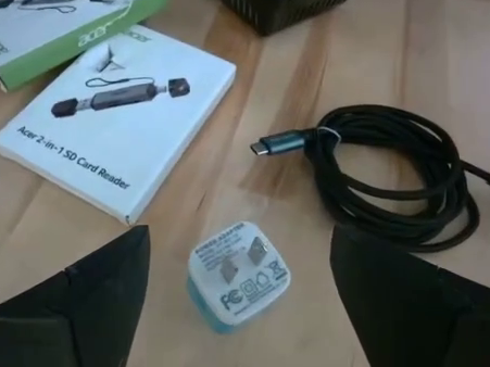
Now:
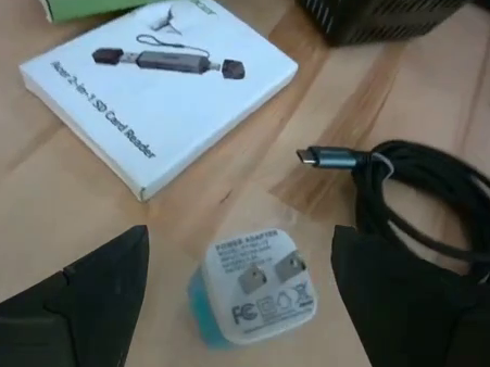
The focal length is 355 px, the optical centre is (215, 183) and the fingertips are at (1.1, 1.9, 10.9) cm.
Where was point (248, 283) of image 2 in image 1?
[228, 274]
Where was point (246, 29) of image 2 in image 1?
[180, 46]
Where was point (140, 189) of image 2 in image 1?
[125, 217]
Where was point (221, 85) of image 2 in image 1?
[171, 104]
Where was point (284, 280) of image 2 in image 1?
[257, 262]
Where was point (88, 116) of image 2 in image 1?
[62, 166]
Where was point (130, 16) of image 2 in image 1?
[75, 65]
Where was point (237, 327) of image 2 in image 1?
[228, 311]
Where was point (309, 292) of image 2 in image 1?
[281, 266]
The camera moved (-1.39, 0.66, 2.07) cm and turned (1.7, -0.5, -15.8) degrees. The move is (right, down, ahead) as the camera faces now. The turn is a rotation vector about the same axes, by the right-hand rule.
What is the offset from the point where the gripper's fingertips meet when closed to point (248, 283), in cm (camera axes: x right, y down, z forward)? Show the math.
Same point in image 1: (228, 274)
Lens distortion: small
Without the rotation = (228, 274) rotated by (-1.7, 0.5, 15.8) degrees = (204, 286)
Disparity in x = 204 - 248 = -44 px
Pixels from centre = 204 - 215 = -11 px
Depth = (focal length · move right - pixels from centre · move ahead) / disparity = (355 · (-1.39) - (-11) · 2.07) / (-44) = (-493.45 - (-22.77)) / (-44) = -470.68 / (-44) = 10.7 cm
Right of the camera = (x - centre x) · depth / focal length = (248 - 215) · 10.7 / 355 = 1.0 cm
Down from the camera = (y - centre y) · depth / focal length = (283 - 183) · 10.7 / 355 = 3.0 cm
From the fingertips = (right, down, depth) - fingertips = (1.0, 3.0, 10.7) - (1.1, 1.9, 10.9) = (-0.1, 1.1, -0.2) cm
Between the fingers? maybe
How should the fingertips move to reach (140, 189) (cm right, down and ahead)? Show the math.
Same point in image 1: (125, 217)
Lens distortion: small
Without the rotation = (125, 217) rotated by (-1.7, 0.5, 15.8) degrees = (121, 202)
Disparity in x = 121 - 140 = -19 px
Pixels from centre = 121 - 215 = -94 px
Depth = (focal length · move right - pixels from centre · move ahead) / disparity = (355 · (-1.39) - (-94) · 2.07) / (-19) = (-493.45 - (-194.58)) / (-19) = -298.87 / (-19) = 15.7 cm
Right of the camera = (x - centre x) · depth / focal length = (140 - 215) · 15.7 / 355 = -3.3 cm
Down from the camera = (y - centre y) · depth / focal length = (189 - 183) · 15.7 / 355 = 0.3 cm
From the fingertips = (right, down, depth) - fingertips = (-3.3, 0.3, 15.7) - (1.1, 1.9, 10.9) = (-4.4, -1.6, 4.8) cm
Between the fingers? no
